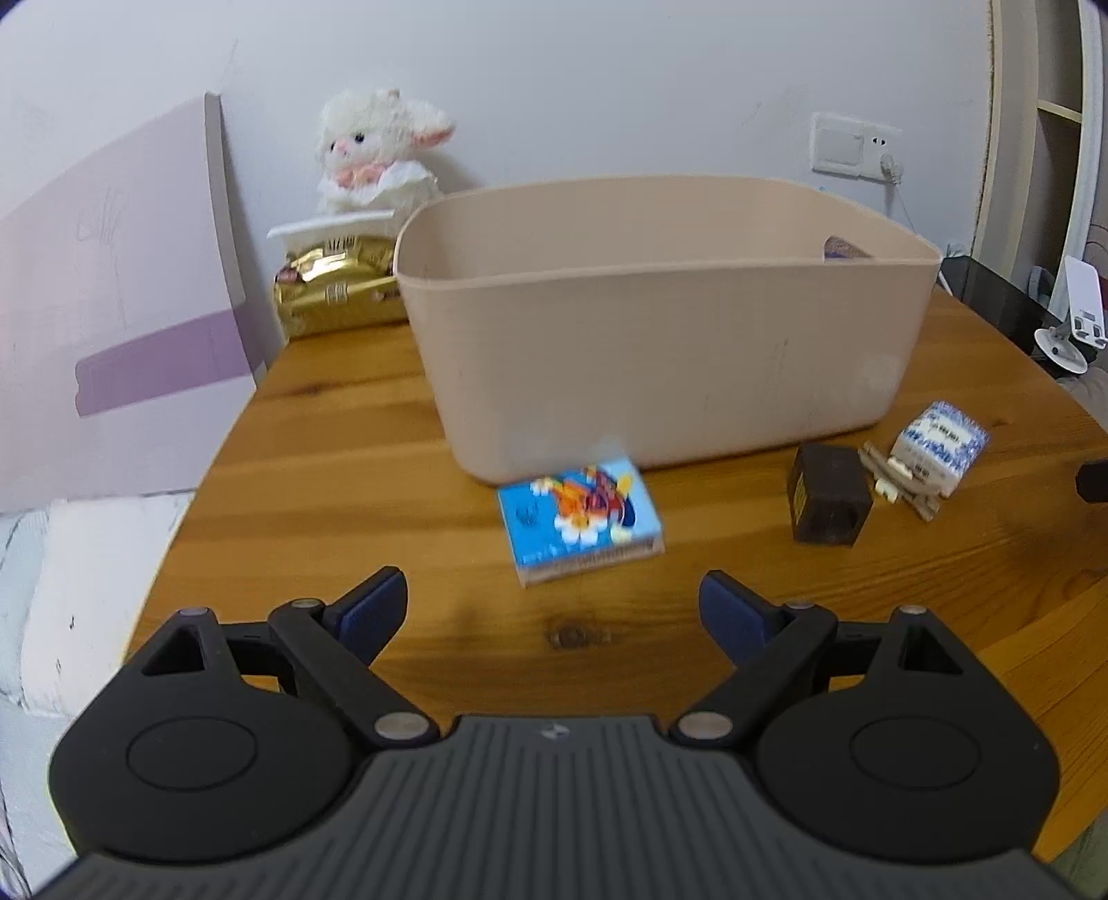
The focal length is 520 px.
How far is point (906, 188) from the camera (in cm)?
60.1
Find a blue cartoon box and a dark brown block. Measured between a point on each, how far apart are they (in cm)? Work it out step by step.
Blue cartoon box: pixel (579, 516), depth ≈ 22.4 cm
Dark brown block: pixel (829, 501), depth ≈ 20.7 cm
Gap in the image plane ≈ 11.1 cm
Depth gap = 22.4 - 20.7 = 1.7 cm
Straight-line distance = sqrt(gap in the image plane^2 + depth gap^2) = sqrt(11.1^2 + 1.7^2) = 11.2 cm
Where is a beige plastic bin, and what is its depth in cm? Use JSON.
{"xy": [664, 325], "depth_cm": 20.0}
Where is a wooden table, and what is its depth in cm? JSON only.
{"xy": [345, 471], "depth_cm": 29.3}
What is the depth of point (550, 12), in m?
0.444
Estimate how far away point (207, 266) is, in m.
0.502
